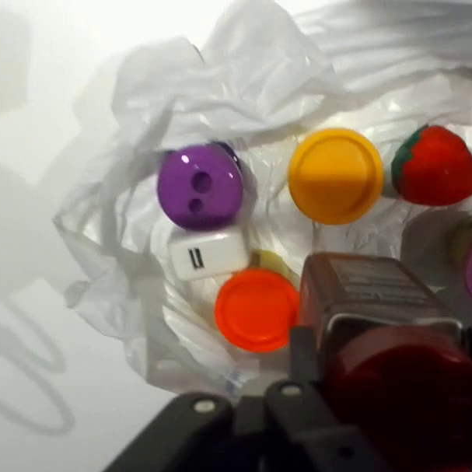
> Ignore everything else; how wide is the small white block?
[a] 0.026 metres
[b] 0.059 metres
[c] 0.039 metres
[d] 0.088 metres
a
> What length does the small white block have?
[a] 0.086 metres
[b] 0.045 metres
b
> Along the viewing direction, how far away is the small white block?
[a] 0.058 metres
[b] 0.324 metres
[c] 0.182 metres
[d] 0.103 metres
b
